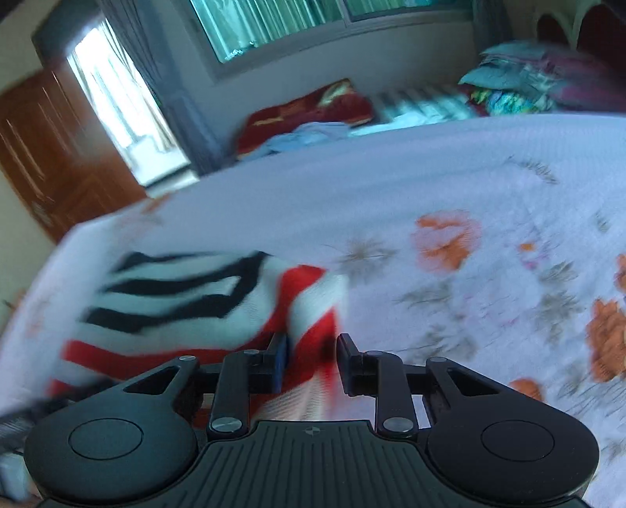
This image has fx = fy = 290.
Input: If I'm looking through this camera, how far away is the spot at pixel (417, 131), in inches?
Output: 11 inches.
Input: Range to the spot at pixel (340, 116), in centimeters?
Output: 102 centimeters.
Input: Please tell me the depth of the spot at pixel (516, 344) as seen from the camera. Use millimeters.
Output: 131 millimeters.
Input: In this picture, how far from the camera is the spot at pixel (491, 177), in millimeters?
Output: 192 millimeters.
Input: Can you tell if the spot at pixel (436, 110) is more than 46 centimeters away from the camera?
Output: Yep.
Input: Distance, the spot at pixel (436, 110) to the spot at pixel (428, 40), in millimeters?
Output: 582 millimeters.
